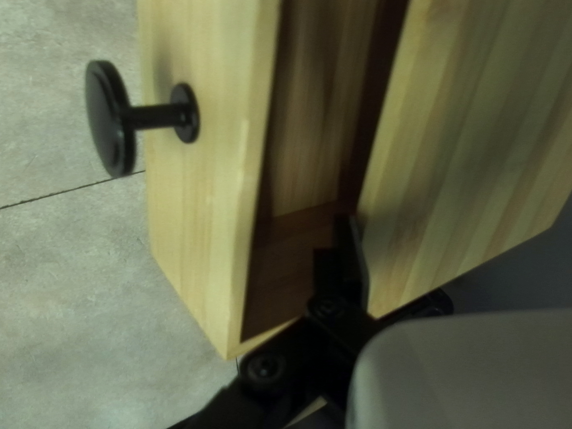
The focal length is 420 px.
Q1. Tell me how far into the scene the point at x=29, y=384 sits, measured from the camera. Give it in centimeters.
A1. 33.1

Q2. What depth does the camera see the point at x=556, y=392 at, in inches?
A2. 2.5

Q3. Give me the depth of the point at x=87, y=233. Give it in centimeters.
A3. 28.8

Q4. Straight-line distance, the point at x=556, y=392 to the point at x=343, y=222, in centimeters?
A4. 7.9

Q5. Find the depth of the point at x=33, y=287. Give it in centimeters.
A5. 29.0

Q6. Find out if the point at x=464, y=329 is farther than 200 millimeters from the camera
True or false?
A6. false

